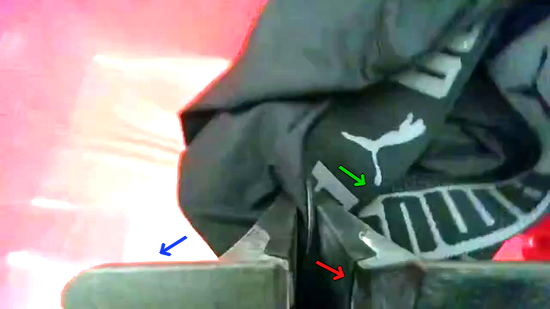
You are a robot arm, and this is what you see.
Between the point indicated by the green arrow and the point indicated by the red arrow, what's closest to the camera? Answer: the point indicated by the red arrow
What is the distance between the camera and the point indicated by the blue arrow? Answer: 178 millimetres
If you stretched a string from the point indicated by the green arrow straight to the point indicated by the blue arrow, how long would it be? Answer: 137 millimetres
